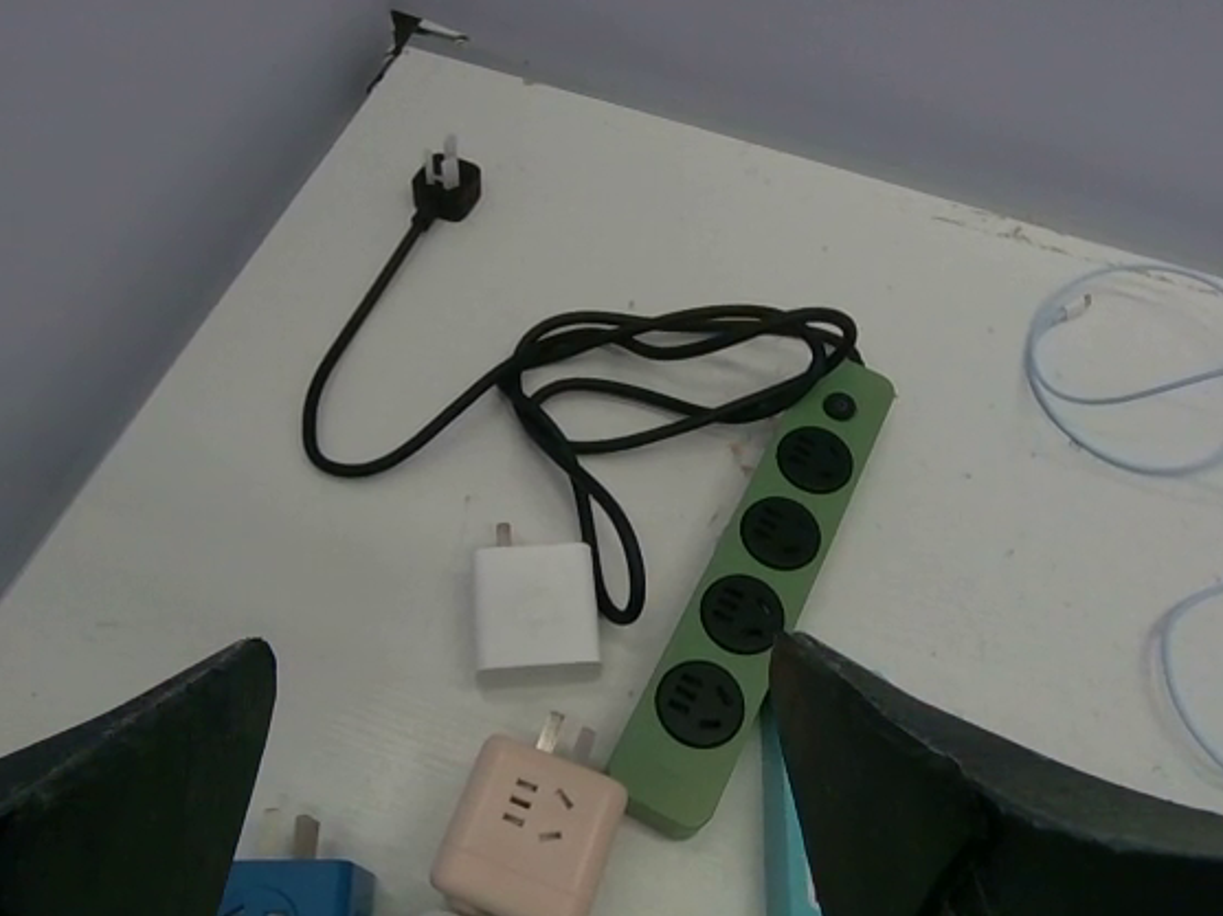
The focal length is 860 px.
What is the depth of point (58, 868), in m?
0.083
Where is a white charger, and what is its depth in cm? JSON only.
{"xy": [536, 591], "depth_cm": 36.9}
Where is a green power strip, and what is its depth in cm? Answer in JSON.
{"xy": [686, 732], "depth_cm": 34.4}
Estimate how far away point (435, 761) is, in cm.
36.3
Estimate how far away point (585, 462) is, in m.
0.433
